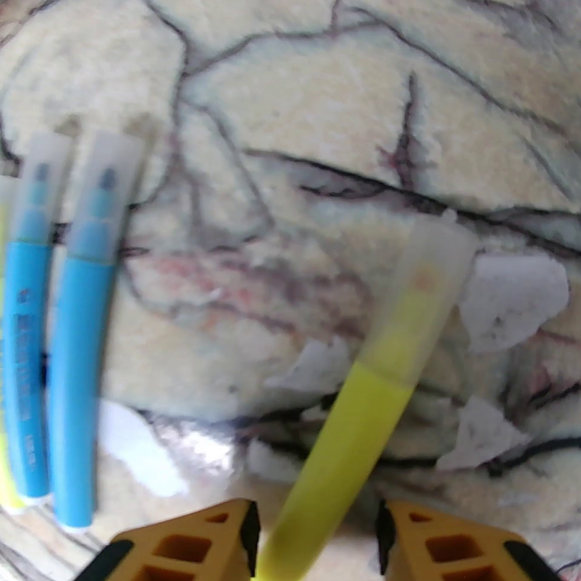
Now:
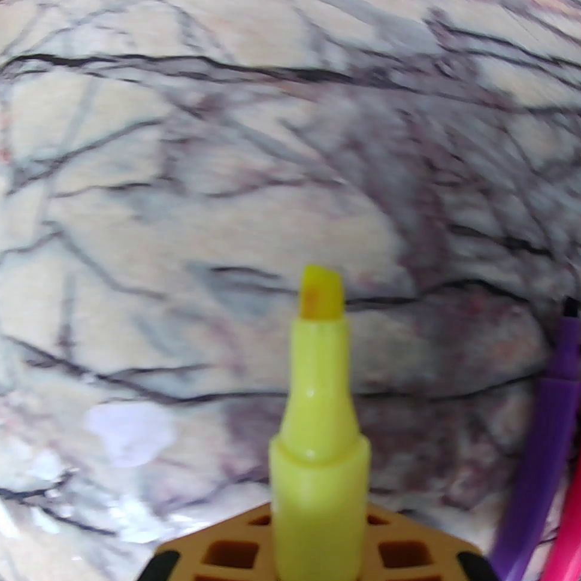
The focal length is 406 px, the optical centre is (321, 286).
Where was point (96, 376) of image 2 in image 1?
[462, 214]
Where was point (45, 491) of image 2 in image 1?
[294, 412]
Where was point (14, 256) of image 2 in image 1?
[274, 42]
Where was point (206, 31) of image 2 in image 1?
out of view
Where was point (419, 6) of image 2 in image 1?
out of view
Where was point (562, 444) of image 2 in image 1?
out of view
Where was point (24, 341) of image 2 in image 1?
[301, 157]
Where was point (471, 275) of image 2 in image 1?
out of view
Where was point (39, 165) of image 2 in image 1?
out of view
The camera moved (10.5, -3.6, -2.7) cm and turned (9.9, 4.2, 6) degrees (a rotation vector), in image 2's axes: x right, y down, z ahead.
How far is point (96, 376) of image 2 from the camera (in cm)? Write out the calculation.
Match in image 1: (462, 214)
Lens distortion: too large to triangulate
Depth by eye ≈ 12.2 cm
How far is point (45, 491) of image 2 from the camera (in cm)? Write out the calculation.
Match in image 1: (294, 412)
Lens distortion: too large to triangulate
Depth by eye ≈ 11.7 cm
